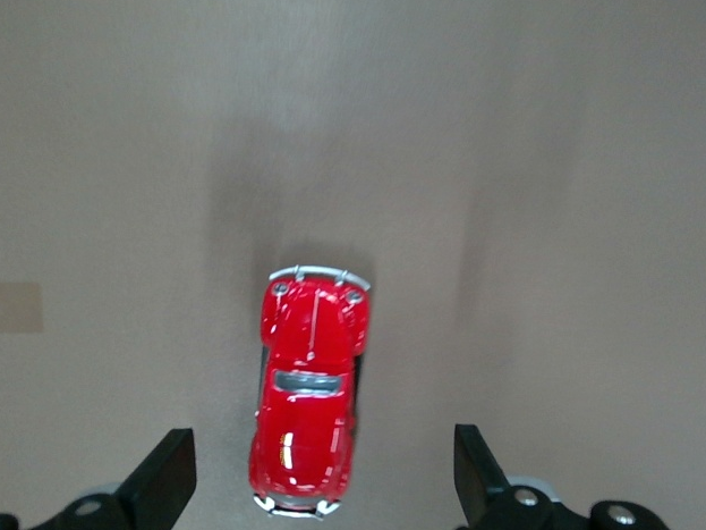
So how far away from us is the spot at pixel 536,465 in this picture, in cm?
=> Around 21.1 cm.
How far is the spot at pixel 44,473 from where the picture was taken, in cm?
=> About 19.5 cm from the camera.
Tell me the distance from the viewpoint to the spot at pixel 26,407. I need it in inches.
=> 7.5 in.
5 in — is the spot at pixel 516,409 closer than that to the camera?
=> no
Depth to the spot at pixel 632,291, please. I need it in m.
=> 0.202 m from the camera.
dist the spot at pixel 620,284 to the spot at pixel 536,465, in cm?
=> Close to 9.6 cm.
